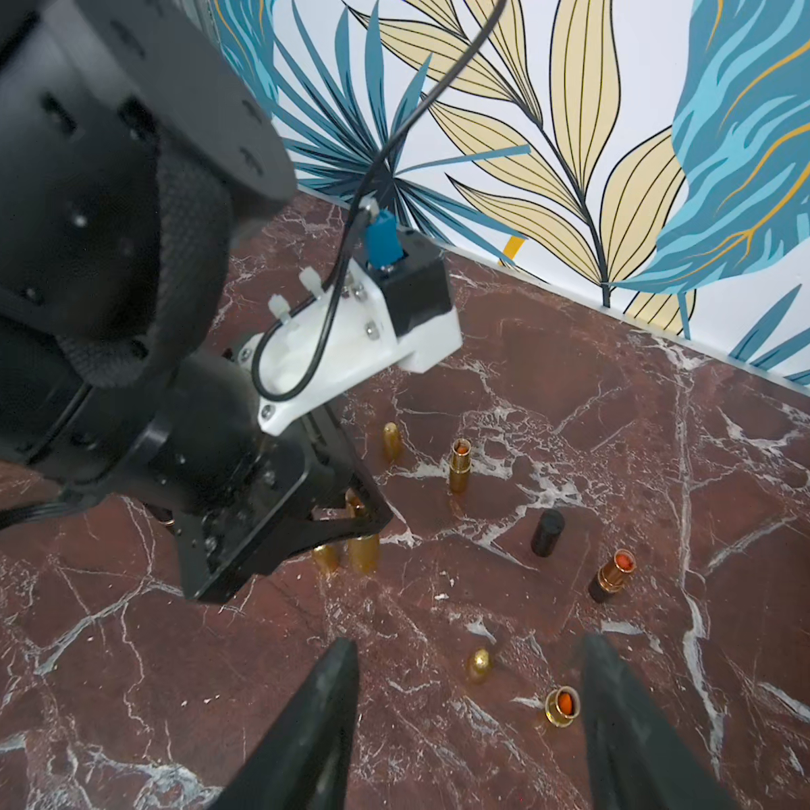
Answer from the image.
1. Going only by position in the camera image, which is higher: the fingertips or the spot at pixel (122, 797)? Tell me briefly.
The fingertips are higher in the camera image.
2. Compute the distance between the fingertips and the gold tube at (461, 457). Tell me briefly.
I estimate 11.6 inches.
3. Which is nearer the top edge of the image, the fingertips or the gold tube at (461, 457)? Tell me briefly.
The gold tube at (461, 457) is closer to the top edge than the fingertips.
